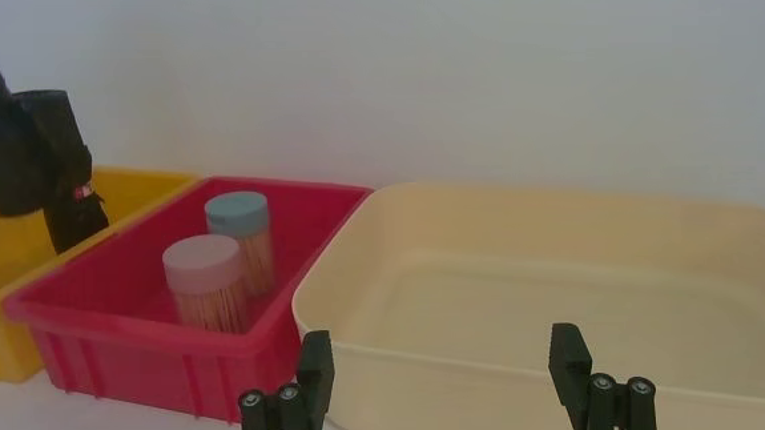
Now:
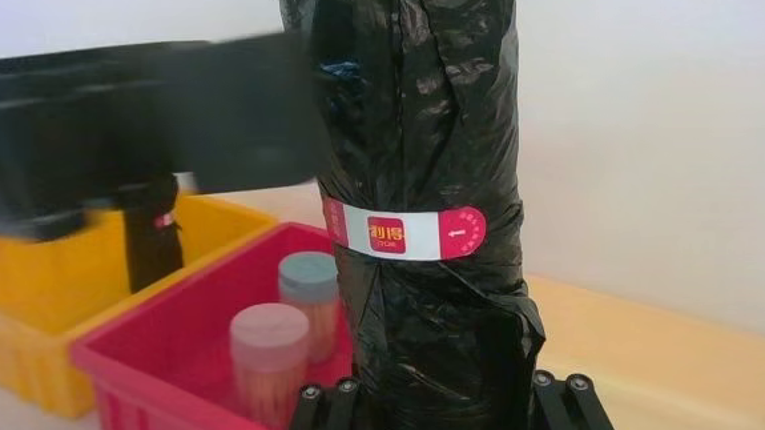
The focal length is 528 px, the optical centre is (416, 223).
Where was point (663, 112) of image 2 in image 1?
[541, 11]
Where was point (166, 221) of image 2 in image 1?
[85, 192]
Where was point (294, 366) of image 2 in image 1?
[232, 285]
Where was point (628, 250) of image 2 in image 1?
[534, 148]
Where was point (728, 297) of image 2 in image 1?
[626, 174]
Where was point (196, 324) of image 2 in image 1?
[132, 277]
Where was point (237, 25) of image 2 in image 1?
out of view
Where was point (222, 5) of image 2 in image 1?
out of view
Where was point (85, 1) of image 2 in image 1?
out of view
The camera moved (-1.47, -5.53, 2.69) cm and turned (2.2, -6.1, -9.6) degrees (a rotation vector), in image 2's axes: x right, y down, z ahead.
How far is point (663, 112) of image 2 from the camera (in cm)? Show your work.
Match in image 1: (541, 11)
Lens distortion: small
Without the rotation = (541, 11) rotated by (-2.2, 6.1, 9.6) degrees = (633, 56)
Parallax in y = 56 − 112 = -56 px
Pixels from centre = 56 − 223 = -167 px
Depth = (focal length × move down − pixels from centre × move ahead) / parallax = (528 × (-5.53) − (-167) × 2.69) / (-56) = (-2919.84 − (-449.23)) / (-56) = -2470.61 / (-56) = 44.1 cm
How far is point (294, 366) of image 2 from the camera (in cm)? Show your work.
Match in image 1: (232, 285)
Lens distortion: small
Without the rotation = (232, 285) rotated by (-2.2, 6.1, 9.6) degrees = (283, 277)
Parallax in y = 277 − 366 = -89 px
Pixels from centre = 277 − 223 = 54 px
Depth = (focal length × move down − pixels from centre × move ahead) / parallax = (528 × (-5.53) − 54 × 2.69) / (-89) = (-2919.84 − 145.26) / (-89) = -3065.1 / (-89) = 34.4 cm
